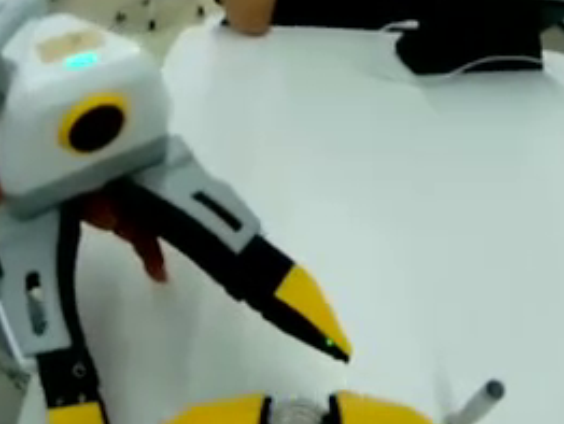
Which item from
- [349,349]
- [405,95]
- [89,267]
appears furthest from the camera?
[405,95]

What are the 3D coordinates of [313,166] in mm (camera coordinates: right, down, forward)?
(27, -38, 384)

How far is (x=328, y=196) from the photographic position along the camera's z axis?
0.36m

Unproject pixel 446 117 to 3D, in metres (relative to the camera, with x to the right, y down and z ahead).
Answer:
(0.174, -0.099, 0.448)

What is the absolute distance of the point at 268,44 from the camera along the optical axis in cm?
56.5

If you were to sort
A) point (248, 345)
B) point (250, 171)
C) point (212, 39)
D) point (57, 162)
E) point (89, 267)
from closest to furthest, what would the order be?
point (57, 162), point (248, 345), point (89, 267), point (250, 171), point (212, 39)

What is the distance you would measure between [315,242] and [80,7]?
3319 millimetres

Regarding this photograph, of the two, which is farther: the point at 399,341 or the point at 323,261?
the point at 323,261

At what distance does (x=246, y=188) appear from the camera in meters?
0.36

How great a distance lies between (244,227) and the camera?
0.20 metres

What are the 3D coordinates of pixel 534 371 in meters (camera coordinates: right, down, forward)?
(0.158, 0.104, 0.243)

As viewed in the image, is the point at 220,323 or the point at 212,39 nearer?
the point at 220,323

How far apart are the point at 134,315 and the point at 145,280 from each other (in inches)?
1.11

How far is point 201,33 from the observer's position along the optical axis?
0.59 m

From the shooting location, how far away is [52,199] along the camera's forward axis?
0.17m

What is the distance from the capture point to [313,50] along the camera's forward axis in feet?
1.81

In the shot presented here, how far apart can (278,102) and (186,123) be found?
3.92 inches

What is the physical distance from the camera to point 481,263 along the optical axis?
0.31m

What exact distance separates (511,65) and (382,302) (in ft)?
1.45

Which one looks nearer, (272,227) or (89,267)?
(89,267)

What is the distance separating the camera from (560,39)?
110.42 inches

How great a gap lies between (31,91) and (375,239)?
25.6cm

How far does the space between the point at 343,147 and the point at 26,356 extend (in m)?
0.32
